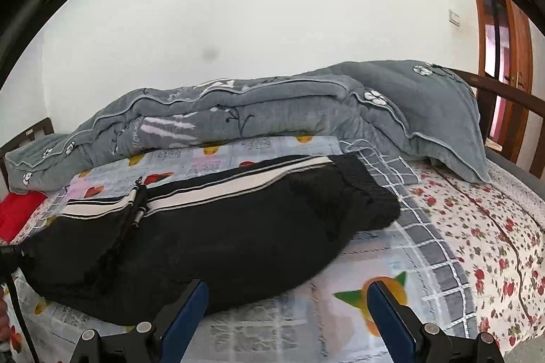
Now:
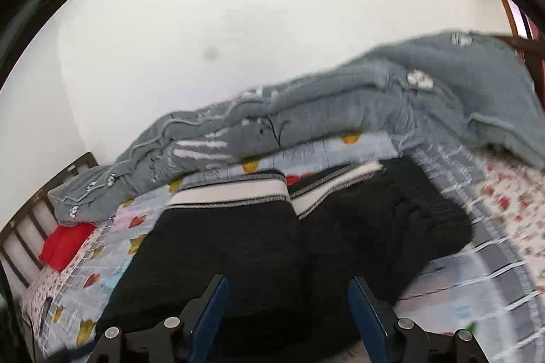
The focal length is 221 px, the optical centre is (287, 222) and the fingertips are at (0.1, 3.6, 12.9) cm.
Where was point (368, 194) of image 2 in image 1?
[320, 179]
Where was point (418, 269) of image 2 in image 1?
[355, 236]
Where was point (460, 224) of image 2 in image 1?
[394, 205]
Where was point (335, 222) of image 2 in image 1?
[291, 196]
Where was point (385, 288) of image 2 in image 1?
[328, 246]
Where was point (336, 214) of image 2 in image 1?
[291, 190]
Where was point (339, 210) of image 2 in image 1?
[294, 188]
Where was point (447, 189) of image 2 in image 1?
[384, 186]
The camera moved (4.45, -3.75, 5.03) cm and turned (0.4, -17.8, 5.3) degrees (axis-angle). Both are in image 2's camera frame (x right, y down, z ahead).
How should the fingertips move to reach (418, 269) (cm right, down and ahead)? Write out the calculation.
Same point in image 1: (355, 236)
Lens distortion: too large to triangulate
Depth ≈ 13.5 cm
Right of the camera ≈ 9.4 cm
Down from the camera ≈ 3.4 cm
From the fingertips = (right, down, depth) - fingertips = (9.4, 3.4, 13.5) - (0.1, 3.6, 12.9) = (9.3, -0.2, 0.6) cm
Between the fingers? no
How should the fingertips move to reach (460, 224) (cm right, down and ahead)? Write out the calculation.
Same point in image 1: (394, 205)
Lens distortion: too large to triangulate
Depth ≈ 14.7 cm
Right of the camera ≈ 14.9 cm
Down from the camera ≈ 0.1 cm
From the fingertips = (right, down, depth) - fingertips = (14.9, 0.1, 14.7) - (0.1, 3.6, 12.9) = (14.8, -3.5, 1.8) cm
Between the fingers? no
